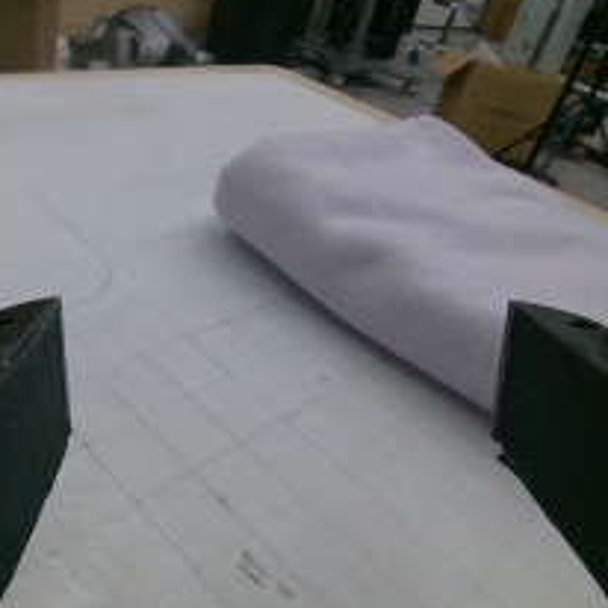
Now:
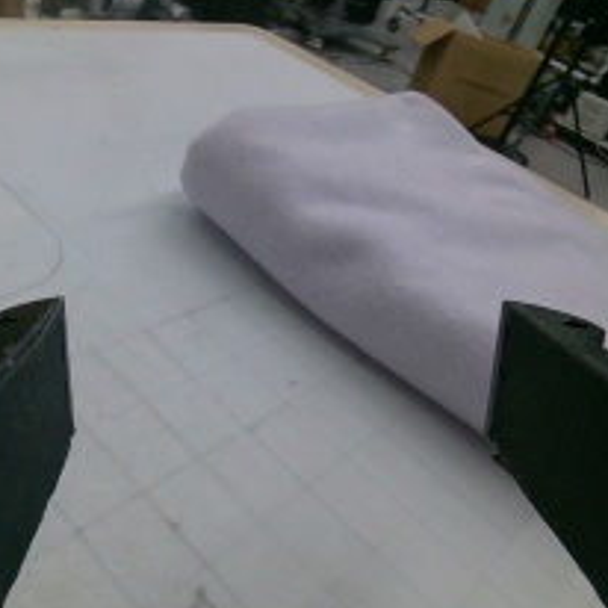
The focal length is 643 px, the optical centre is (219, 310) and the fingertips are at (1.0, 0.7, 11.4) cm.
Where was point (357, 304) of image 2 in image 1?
[379, 305]
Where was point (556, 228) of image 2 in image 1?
[569, 233]
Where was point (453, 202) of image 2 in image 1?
[467, 212]
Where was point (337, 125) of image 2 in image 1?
[356, 148]
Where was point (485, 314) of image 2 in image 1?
[497, 309]
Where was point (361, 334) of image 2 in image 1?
[384, 333]
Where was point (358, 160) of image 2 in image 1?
[376, 178]
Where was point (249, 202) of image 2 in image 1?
[276, 219]
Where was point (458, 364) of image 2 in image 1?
[476, 355]
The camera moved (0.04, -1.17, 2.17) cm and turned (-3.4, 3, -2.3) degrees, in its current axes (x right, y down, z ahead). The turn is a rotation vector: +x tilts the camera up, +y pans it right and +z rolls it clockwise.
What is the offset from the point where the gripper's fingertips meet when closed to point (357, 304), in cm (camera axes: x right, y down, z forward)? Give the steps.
Same point in image 1: (379, 305)
Lens distortion: small
Without the rotation = (379, 305) rotated by (3.4, -3, 2.3) degrees = (345, 273)
Shift in y = 273 - 304 = -31 px
Pixels from centre = 273 - 310 = -37 px
Depth = (focal length * move down - pixels from centre * move ahead) / shift = (643 * (-1.17) - (-37) * 2.17) / (-31) = (-752.31 - (-80.29)) / (-31) = -672.02 / (-31) = 21.7 cm
Right of the camera = (x - centre x) * depth / focal length = (357 - 219) * 21.7 / 643 = 4.7 cm
Down from the camera = (y - centre y) * depth / focal length = (304 - 310) * 21.7 / 643 = -0.2 cm
From the fingertips = (right, down, depth) - fingertips = (4.7, -0.2, 21.7) - (1.0, 0.7, 11.4) = (3.7, -0.9, 10.3) cm
Between the fingers? no
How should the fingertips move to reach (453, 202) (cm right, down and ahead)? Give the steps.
Same point in image 1: (467, 212)
Lens distortion: small
Without the rotation = (467, 212) rotated by (3.4, -3, 2.3) degrees = (436, 184)
Shift in y = 184 - 202 = -18 px
Pixels from centre = 184 - 310 = -126 px
Depth = (focal length * move down - pixels from centre * move ahead) / shift = (643 * (-1.17) - (-126) * 2.17) / (-18) = (-752.31 - (-273.42)) / (-18) = -478.89 / (-18) = 26.6 cm
Right of the camera = (x - centre x) * depth / focal length = (453 - 219) * 26.6 / 643 = 9.7 cm
Down from the camera = (y - centre y) * depth / focal length = (202 - 310) * 26.6 / 643 = -4.5 cm
From the fingertips = (right, down, depth) - fingertips = (9.7, -4.5, 26.6) - (1.0, 0.7, 11.4) = (8.7, -5.2, 15.2) cm
Between the fingers? no
